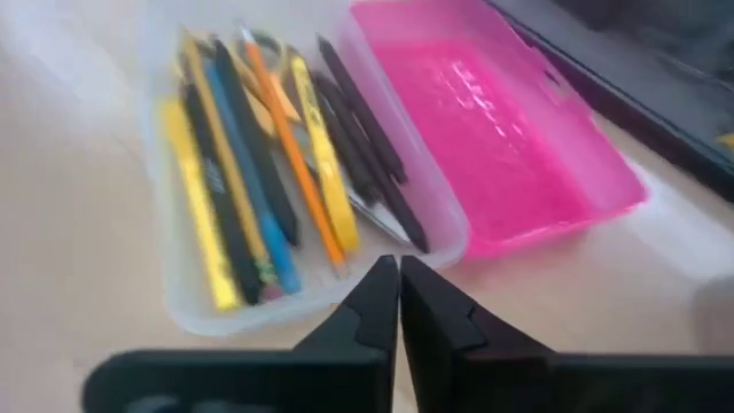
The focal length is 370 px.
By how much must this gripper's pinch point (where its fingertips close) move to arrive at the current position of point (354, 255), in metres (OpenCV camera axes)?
(-0.016, 0.007, 0.082)

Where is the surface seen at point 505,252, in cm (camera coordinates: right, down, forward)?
(8.1, 2.8, 21.6)

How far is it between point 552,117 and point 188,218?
25.0 cm

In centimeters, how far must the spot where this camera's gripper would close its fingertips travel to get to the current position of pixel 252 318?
8.1

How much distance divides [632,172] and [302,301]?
0.214m

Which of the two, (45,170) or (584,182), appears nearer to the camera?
(45,170)

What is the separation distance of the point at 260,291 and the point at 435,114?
17.3 cm

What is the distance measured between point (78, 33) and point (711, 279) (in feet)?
1.448

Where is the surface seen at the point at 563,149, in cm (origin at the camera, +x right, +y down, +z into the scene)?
(13.9, -3.9, 26.0)

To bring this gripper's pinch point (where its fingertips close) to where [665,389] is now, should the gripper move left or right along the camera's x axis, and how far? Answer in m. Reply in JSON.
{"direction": "right", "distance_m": 0.018}

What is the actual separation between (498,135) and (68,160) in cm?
26.3

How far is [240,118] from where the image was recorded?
8.24 inches

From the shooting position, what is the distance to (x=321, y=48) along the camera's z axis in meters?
0.267

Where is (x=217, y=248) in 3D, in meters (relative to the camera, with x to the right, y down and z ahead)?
(-0.070, 0.020, 0.174)

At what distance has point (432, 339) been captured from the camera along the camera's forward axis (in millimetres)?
71

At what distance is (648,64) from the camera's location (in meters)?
2.093

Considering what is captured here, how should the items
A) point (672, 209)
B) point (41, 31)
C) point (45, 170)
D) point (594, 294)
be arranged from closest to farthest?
point (45, 170)
point (594, 294)
point (41, 31)
point (672, 209)

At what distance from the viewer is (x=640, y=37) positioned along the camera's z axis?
2.237 metres

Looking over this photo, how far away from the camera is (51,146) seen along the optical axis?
0.642 feet

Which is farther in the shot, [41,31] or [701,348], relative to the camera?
[41,31]

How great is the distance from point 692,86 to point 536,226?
8.652 feet

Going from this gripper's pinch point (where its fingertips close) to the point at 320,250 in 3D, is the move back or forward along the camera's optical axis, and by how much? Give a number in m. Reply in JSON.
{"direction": "forward", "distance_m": 0.081}

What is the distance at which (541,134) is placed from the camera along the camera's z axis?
271mm

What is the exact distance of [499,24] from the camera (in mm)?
304

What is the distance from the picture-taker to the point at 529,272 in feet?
0.698

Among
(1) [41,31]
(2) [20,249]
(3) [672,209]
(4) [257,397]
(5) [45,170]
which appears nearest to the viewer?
(4) [257,397]
